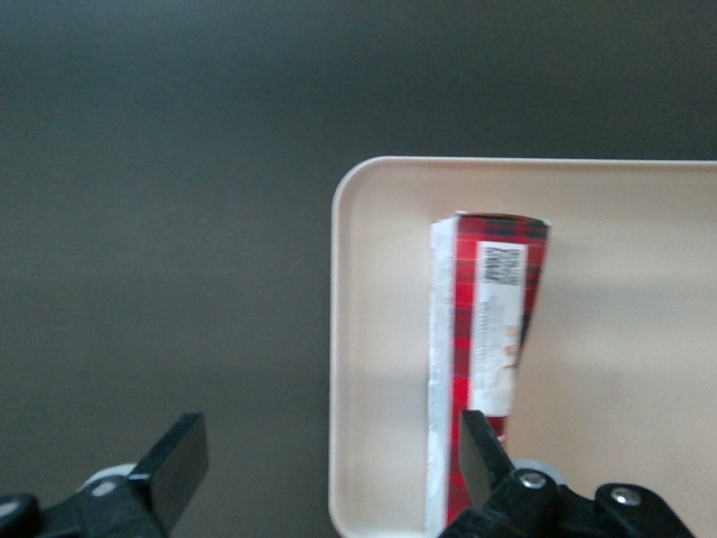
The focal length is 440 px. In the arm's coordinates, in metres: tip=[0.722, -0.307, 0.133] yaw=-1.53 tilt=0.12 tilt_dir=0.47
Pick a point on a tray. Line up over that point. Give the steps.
Tray: at (627, 224)
Spot straight below the gripper: (351, 342)
Error right in the picture ≈ 0.177 m
Error up in the picture ≈ 0.075 m
Picture right, in the arm's axes = (cos(yaw), sin(yaw)) = (cos(-1.53), sin(-1.53)) = (0.041, -0.999)
Picture up, in the arm's axes = (-sin(yaw), cos(yaw)) = (0.999, 0.041)
Move = error right × picture right + error up × picture up = 0.177 × (0.041, -0.999) + 0.075 × (0.999, 0.041) = (0.082, -0.174) m
New position = tip + move = (0.722, -0.307) + (0.082, -0.174) = (0.804, -0.481) m
Length of the move = √(0.082² + (-0.174)²) = 0.192 m
Lined up already (within 0.02 m)? 0.192 ≥ 0.02, so no
